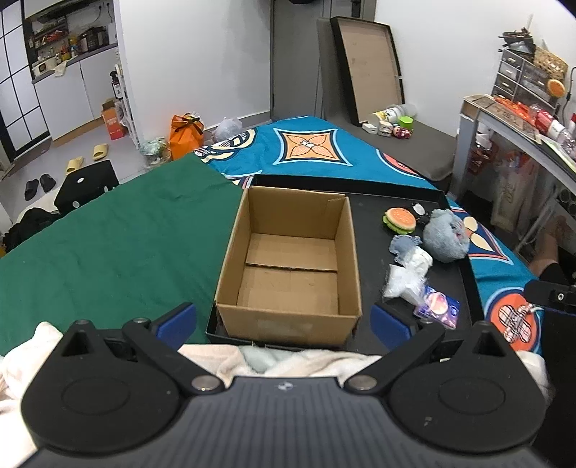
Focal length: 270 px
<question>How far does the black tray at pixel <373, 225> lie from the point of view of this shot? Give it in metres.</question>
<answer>Approx. 0.490 m.</answer>
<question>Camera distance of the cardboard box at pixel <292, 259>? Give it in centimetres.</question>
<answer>Approx. 42.3 cm.</answer>
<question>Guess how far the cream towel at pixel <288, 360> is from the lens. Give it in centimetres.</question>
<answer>Approx. 26.0 cm.</answer>
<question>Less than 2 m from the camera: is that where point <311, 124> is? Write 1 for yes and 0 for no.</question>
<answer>1</answer>
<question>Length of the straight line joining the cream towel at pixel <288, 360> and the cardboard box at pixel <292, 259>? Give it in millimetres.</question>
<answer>Approx. 189 mm.</answer>
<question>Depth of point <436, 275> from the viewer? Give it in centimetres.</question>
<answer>Approx. 41.5 cm.</answer>
